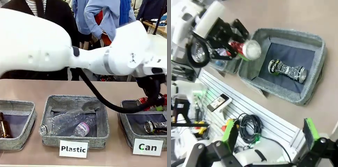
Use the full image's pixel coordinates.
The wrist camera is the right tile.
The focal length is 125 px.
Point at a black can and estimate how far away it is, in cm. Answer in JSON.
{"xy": [287, 70], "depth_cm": 42.1}
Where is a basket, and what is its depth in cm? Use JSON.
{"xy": [312, 90], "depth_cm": 36.9}
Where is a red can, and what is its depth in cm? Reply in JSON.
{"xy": [247, 48], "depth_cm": 29.9}
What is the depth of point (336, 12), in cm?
39.8
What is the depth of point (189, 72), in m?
2.191
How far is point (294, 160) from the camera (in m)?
0.517
